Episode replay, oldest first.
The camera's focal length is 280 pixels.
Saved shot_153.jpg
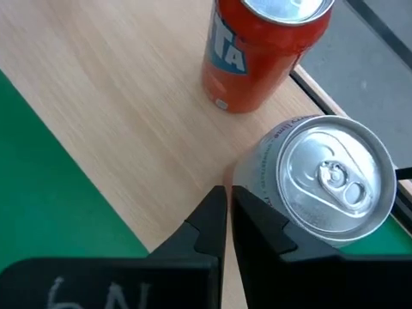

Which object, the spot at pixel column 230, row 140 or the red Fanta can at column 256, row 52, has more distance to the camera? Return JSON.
{"estimate": "spot at pixel column 230, row 140"}
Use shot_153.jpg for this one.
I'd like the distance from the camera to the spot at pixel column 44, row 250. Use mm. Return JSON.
{"estimate_mm": 254}
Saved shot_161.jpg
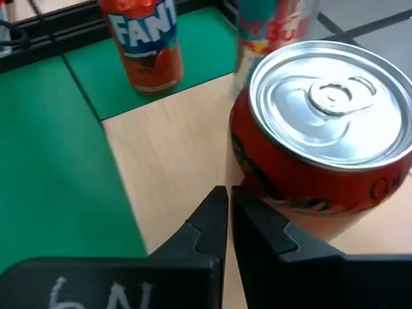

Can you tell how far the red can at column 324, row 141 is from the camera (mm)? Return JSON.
{"estimate_mm": 97}
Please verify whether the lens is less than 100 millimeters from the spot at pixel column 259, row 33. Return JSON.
{"estimate": false}
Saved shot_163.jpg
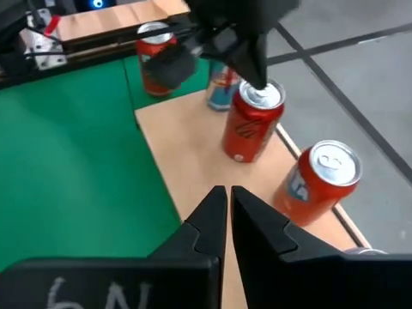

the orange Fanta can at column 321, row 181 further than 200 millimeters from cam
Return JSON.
{"estimate": true}
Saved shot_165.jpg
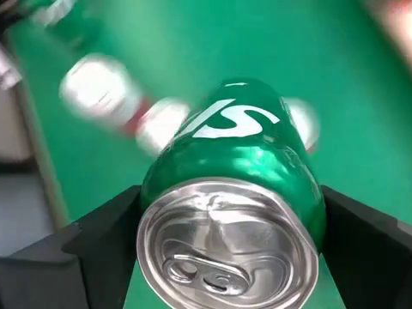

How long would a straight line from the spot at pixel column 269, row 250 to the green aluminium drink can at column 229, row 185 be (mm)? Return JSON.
{"estimate_mm": 22}
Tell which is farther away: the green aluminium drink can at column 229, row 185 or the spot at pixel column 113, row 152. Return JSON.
{"estimate": "spot at pixel column 113, row 152"}
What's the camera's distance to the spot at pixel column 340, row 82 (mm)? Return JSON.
{"estimate_mm": 378}
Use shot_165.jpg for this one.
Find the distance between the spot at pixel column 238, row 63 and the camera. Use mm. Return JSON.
{"estimate_mm": 408}
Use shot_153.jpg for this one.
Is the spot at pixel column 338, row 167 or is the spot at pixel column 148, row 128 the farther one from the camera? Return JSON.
{"estimate": "spot at pixel column 148, row 128"}
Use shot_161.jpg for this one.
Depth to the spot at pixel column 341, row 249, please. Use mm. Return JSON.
{"estimate_mm": 180}
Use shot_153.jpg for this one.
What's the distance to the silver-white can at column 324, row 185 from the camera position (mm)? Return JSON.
{"estimate_mm": 136}
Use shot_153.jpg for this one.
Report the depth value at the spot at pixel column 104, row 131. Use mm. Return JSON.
{"estimate_mm": 236}
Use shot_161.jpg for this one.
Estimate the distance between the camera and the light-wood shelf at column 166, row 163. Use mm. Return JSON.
{"estimate_mm": 220}
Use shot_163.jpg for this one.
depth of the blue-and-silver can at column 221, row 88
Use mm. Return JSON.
{"estimate_mm": 419}
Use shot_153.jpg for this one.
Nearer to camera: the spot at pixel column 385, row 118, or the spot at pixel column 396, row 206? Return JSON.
{"estimate": "spot at pixel column 396, row 206"}
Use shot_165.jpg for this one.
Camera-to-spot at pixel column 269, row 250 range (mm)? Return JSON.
{"estimate_mm": 77}
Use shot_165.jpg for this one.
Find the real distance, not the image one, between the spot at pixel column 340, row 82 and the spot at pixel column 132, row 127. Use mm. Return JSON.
{"estimate_mm": 288}
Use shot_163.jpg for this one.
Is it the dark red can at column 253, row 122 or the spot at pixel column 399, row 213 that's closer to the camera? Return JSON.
{"estimate": "dark red can at column 253, row 122"}
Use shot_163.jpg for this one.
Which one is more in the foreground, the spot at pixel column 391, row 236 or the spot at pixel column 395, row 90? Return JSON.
{"estimate": "spot at pixel column 391, row 236"}
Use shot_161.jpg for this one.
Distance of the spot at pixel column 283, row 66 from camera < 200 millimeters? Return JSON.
{"estimate": true}
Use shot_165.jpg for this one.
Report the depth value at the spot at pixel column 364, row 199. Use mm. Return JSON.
{"estimate_mm": 348}
